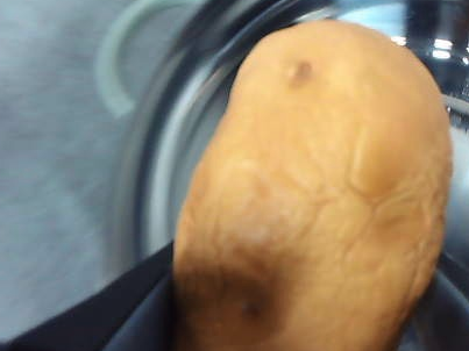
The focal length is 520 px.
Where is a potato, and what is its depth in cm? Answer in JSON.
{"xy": [310, 230], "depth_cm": 8.4}
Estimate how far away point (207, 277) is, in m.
0.090
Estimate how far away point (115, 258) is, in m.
0.210
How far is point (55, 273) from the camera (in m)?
0.346
